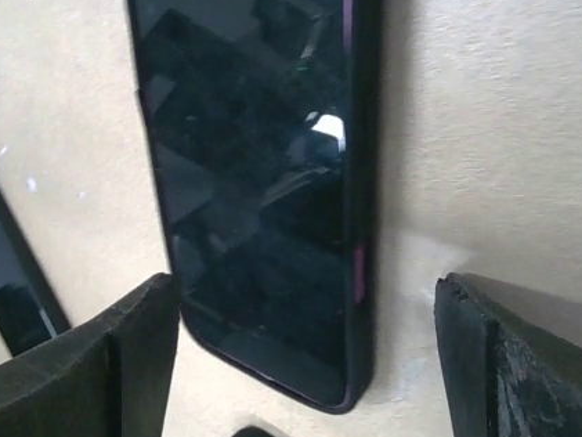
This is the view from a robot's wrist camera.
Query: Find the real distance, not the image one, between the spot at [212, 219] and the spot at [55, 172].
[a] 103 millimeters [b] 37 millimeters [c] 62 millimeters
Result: a
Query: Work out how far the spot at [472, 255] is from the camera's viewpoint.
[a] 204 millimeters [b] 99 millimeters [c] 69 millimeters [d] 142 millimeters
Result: d
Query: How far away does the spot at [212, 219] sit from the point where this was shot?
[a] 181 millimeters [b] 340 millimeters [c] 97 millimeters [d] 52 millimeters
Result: a
